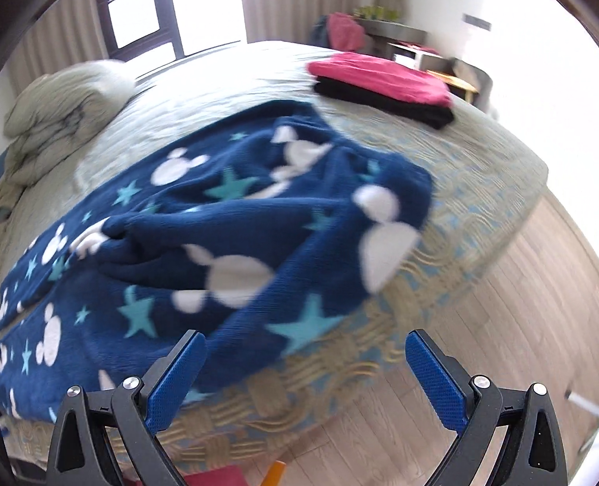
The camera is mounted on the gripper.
For this image, determine the depth of the spot at pixel column 387, row 180. Measure in millimetres. Roughly is fine. -> 188 mm
For this image, determine the depth of the spot at pixel column 199, row 178. Measure in millimetres. Roughly is fine. -> 248 mm
For this image, determine the depth of the spot at pixel column 148, row 200. Measure in millimetres. Roughly is fine. -> 246 mm
For this image, determine the depth of the spot at pixel column 318, row 132. Measure in millimetres. Roughly is fine. -> 294 mm
For this image, determine the depth of the spot at pixel column 303, row 289. Measure in millimetres. Roughly is fine. -> 157 mm
